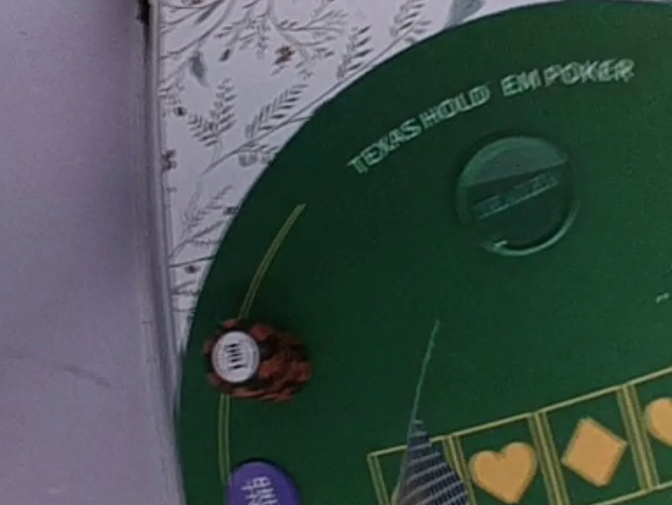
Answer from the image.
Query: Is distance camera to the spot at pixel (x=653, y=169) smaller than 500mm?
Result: Yes.
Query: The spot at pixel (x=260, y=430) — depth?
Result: About 333mm.
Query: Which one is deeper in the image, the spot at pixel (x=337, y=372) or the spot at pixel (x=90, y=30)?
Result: The spot at pixel (x=90, y=30).
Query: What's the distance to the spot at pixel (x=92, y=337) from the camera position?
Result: About 374mm.
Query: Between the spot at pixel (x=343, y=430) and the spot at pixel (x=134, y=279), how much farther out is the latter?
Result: About 110mm.
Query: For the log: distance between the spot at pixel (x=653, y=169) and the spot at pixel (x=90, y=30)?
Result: About 406mm.
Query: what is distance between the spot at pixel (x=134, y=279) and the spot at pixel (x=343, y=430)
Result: About 202mm.
